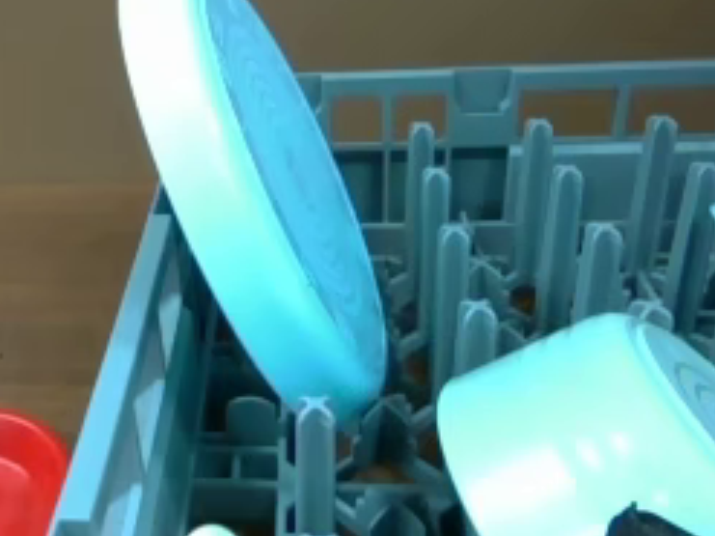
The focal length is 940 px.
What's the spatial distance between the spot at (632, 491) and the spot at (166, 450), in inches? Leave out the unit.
5.7
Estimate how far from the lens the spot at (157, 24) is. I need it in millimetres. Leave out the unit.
270
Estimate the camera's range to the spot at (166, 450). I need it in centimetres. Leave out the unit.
29.8
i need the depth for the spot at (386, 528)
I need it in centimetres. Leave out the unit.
31.8
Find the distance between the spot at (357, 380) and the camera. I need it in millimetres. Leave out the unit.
299
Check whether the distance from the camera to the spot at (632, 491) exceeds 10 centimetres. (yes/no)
Yes
